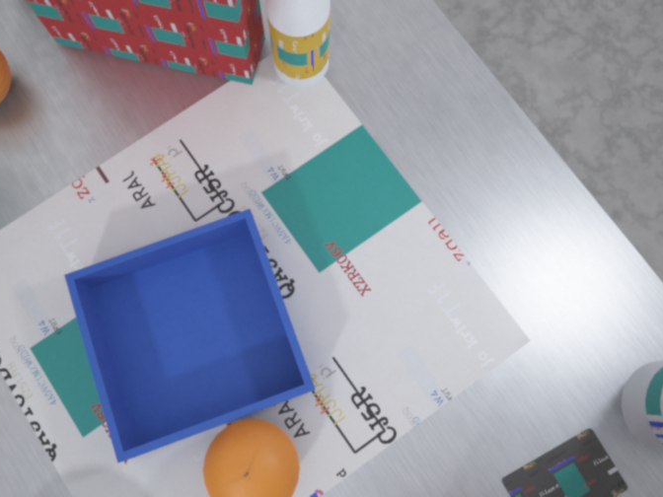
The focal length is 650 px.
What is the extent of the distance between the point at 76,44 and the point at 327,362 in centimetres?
37.5

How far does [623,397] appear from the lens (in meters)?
0.539

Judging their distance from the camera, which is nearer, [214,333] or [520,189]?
[214,333]

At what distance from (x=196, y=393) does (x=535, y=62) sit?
109.7 cm

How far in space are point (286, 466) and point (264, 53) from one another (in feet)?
1.212

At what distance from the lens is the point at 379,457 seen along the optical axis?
1.730ft

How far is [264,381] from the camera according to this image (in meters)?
0.534

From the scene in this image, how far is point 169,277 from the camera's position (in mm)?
552

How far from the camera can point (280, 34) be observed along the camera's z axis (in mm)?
515

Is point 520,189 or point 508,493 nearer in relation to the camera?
point 508,493

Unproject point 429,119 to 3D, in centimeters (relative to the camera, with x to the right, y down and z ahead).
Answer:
(8.9, -11.7, 59.2)

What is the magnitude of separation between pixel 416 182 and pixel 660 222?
35.26 inches

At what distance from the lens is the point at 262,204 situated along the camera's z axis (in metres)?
0.571

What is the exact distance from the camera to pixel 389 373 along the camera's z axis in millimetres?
541

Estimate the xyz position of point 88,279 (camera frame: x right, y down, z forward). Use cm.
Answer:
(-20.0, 2.6, 52.2)

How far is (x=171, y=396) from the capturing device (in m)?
0.530

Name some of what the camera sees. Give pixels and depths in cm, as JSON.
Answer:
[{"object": "card", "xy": [568, 471], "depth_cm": 52.7}, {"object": "tray", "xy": [186, 334], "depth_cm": 54.1}]

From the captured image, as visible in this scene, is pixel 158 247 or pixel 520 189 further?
pixel 520 189
